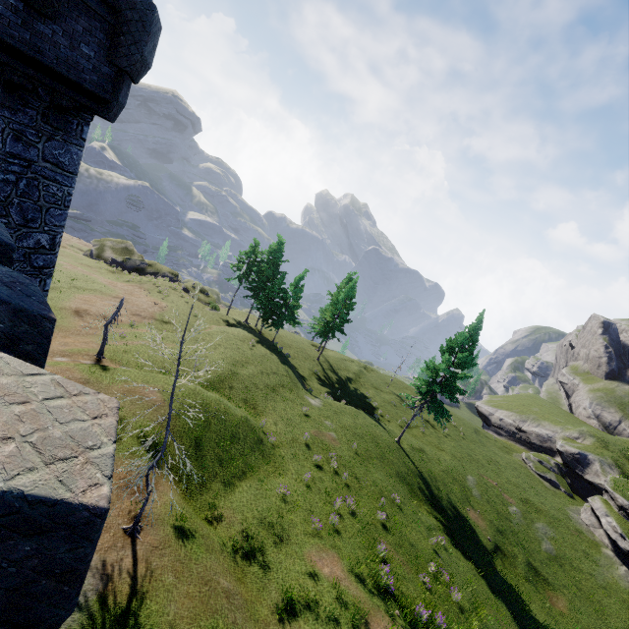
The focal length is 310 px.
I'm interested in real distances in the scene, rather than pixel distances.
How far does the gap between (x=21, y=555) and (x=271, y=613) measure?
535 inches

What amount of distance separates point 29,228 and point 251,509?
14901 mm

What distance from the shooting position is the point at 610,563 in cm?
3014

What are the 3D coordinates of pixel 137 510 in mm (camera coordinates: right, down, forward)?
(-6733, 7442, 11938)

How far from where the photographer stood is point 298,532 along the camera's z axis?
1574 centimetres

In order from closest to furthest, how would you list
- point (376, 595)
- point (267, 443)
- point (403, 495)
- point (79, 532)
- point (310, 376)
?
point (79, 532)
point (376, 595)
point (267, 443)
point (403, 495)
point (310, 376)

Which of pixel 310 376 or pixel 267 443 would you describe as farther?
pixel 310 376

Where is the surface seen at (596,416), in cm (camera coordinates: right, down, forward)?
(4891, 1767, 5462)

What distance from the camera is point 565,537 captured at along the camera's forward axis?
31.7 metres

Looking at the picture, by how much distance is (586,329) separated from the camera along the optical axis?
226 feet

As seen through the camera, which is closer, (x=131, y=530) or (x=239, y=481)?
(x=131, y=530)

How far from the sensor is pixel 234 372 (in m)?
27.8

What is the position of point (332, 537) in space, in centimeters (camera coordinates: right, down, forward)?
(95, 1165, 1645)

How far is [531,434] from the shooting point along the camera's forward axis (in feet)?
161

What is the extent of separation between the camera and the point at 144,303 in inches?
1497

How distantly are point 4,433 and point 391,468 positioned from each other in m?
29.3

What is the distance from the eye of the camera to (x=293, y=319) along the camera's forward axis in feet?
137

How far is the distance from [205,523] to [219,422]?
19.5 feet

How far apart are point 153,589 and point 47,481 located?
1125 centimetres

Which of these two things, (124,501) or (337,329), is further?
(337,329)

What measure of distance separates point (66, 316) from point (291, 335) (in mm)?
31608

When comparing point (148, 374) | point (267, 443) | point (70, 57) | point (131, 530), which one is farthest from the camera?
point (267, 443)

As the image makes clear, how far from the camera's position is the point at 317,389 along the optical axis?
37.9 meters
